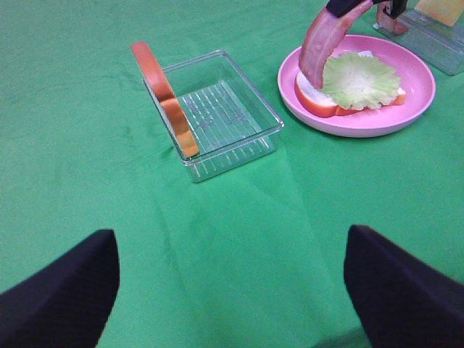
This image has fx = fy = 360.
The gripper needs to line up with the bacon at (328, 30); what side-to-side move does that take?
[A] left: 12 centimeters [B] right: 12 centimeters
B
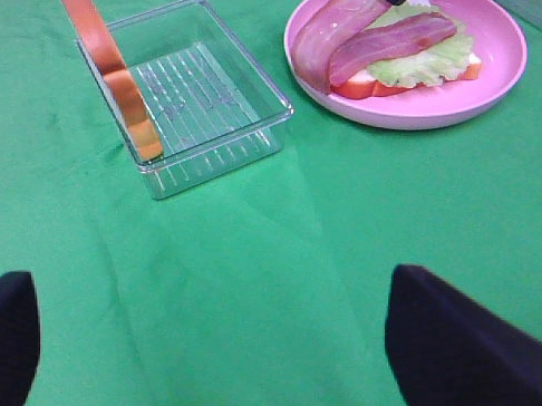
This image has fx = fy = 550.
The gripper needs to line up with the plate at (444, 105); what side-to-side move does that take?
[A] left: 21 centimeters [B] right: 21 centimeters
B
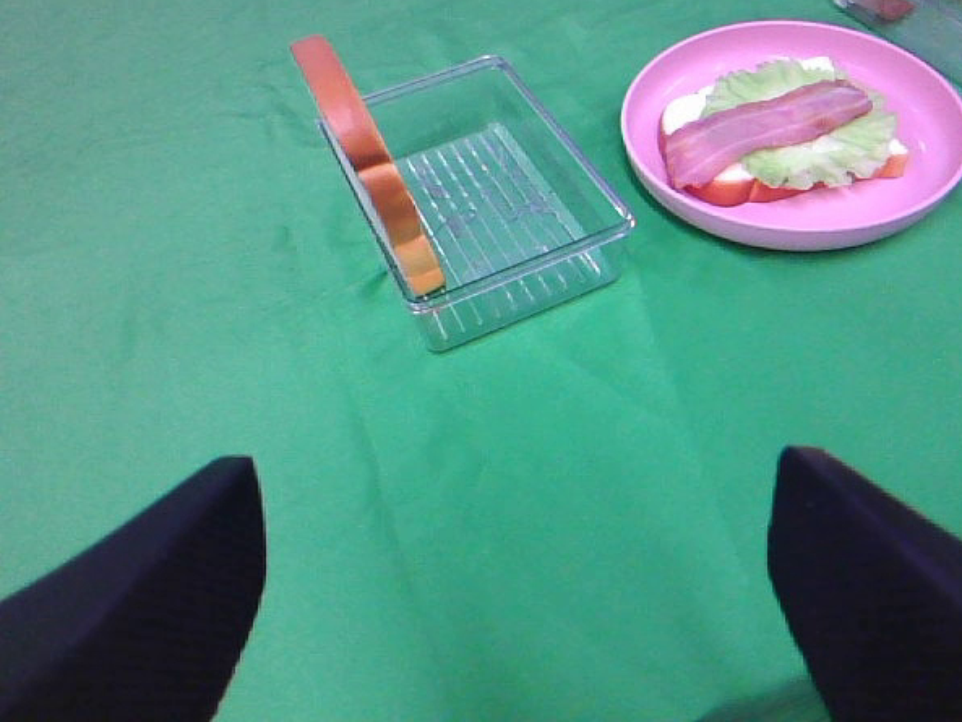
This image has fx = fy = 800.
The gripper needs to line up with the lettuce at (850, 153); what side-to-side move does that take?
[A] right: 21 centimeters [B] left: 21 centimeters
A
